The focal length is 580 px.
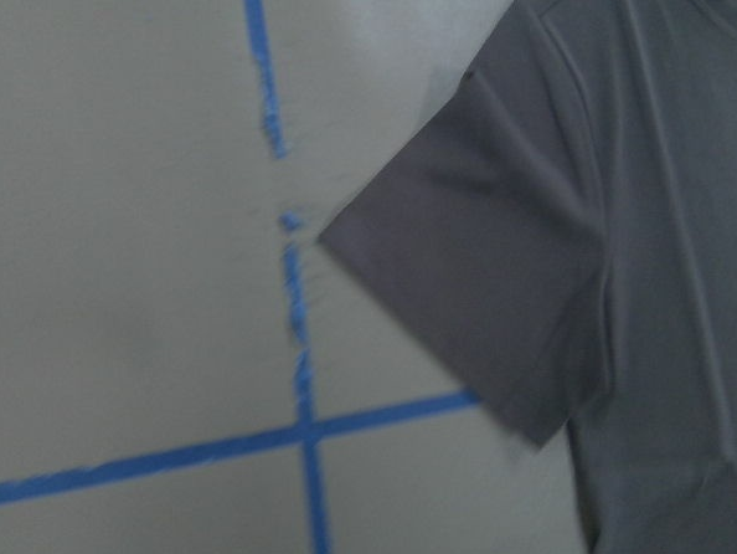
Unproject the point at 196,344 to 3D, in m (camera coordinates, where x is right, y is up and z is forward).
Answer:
(-0.092, -0.036, 0.309)

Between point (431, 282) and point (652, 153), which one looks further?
point (652, 153)

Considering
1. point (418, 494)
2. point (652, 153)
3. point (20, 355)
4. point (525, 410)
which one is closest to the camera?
point (20, 355)

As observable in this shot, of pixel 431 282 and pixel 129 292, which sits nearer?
pixel 129 292

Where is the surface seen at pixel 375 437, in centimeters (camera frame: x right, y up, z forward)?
(0.4, -9.2, 33.1)

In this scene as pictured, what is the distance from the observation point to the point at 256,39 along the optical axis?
33.7 cm

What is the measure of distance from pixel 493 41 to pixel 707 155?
6.80 inches

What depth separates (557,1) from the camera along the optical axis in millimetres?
386

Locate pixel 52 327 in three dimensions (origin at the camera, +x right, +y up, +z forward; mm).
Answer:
(-160, -26, 293)

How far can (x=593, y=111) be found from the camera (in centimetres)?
38.0

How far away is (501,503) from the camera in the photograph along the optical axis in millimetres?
349

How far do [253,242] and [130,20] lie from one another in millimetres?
140

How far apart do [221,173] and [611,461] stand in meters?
0.296

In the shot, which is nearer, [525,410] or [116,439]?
[116,439]

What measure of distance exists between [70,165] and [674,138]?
14.91 inches

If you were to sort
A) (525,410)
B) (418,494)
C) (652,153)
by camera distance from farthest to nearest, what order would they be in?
1. (652,153)
2. (525,410)
3. (418,494)

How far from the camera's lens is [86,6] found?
1.035 feet

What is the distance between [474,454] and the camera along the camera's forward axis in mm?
348

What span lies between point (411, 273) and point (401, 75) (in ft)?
0.406

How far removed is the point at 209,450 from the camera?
1.000 feet

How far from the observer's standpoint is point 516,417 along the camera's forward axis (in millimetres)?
356

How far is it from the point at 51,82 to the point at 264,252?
14.3cm

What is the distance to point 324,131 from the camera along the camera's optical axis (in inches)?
13.42
